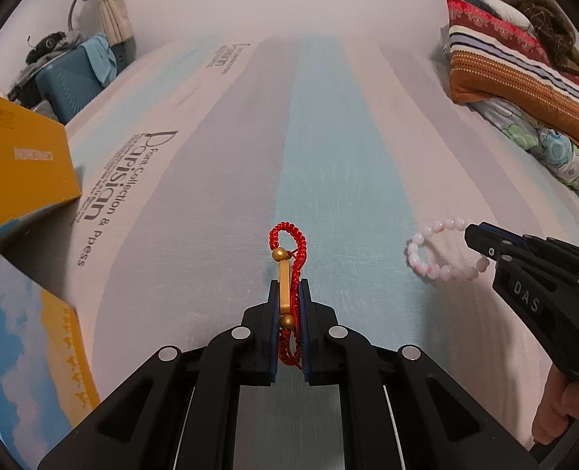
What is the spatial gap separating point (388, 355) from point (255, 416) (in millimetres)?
110

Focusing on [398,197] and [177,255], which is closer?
[177,255]

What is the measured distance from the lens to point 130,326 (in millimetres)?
151

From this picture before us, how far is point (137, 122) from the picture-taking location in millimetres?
364

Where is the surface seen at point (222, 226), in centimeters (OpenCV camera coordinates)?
(-6.3, -0.8, 21.5)

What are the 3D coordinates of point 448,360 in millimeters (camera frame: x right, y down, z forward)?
(129, 103, 139)

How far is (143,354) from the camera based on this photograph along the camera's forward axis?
0.139m

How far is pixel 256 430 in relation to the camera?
4.54 inches

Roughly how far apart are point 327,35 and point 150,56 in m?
0.711

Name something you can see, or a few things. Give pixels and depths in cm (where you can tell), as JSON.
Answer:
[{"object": "red braided cord bracelet", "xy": [291, 245]}, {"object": "teal suitcase", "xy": [72, 84]}, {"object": "striped pastel bedsheet", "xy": [328, 153], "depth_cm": 28.9}]

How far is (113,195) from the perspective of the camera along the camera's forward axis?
0.791 feet

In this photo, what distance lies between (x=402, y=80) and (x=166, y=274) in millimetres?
741

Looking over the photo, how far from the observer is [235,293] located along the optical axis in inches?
6.91

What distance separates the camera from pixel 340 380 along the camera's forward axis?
0.064 meters

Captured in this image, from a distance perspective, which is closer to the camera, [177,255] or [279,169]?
[177,255]

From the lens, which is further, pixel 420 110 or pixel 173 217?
pixel 420 110

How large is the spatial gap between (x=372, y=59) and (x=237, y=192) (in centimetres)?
71.7

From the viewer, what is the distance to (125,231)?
8.13 inches
